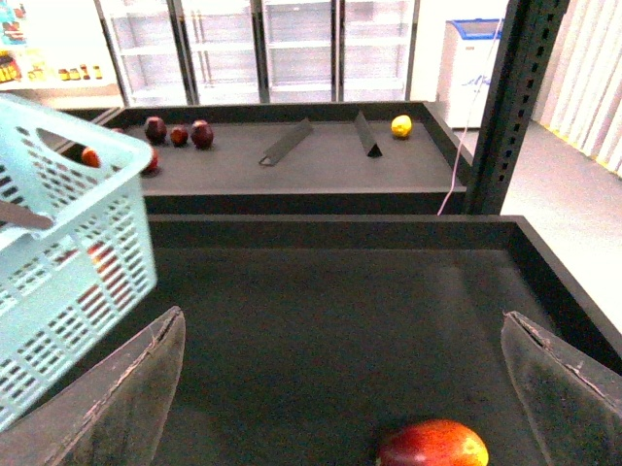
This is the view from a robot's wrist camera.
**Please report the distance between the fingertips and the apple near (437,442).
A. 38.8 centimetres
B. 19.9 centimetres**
A.

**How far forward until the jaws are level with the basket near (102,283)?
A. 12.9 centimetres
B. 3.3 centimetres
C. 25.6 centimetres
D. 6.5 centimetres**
C.

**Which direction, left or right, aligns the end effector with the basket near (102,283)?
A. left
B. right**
A.

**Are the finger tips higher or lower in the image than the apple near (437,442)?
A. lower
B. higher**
B.

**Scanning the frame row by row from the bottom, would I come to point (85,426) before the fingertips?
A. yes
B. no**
A.

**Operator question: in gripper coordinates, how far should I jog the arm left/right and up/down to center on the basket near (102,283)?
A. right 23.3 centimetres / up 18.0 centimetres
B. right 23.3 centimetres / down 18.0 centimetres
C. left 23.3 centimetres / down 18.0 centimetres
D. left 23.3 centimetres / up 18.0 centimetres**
C.

